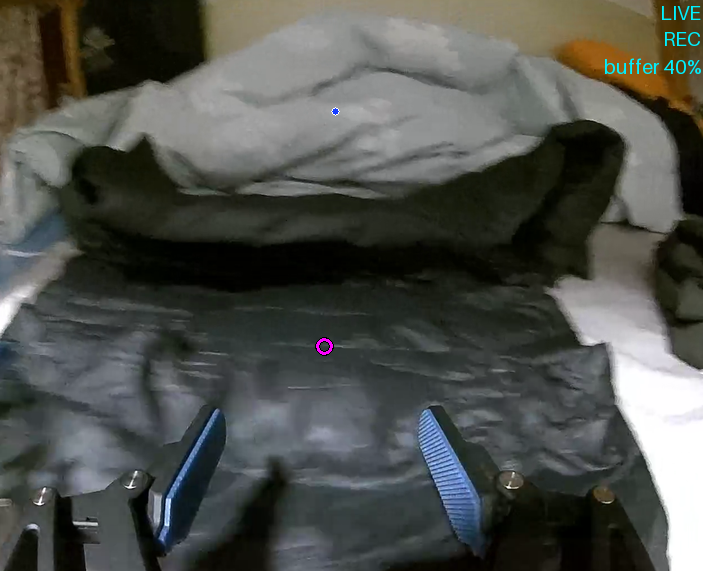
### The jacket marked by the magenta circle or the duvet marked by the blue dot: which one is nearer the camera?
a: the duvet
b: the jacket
b

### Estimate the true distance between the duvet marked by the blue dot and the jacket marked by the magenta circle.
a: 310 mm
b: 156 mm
a

